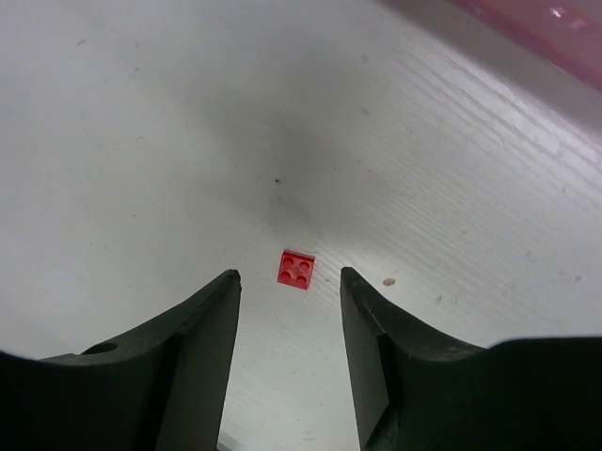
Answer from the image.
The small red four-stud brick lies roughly three centimetres from the fingertips.
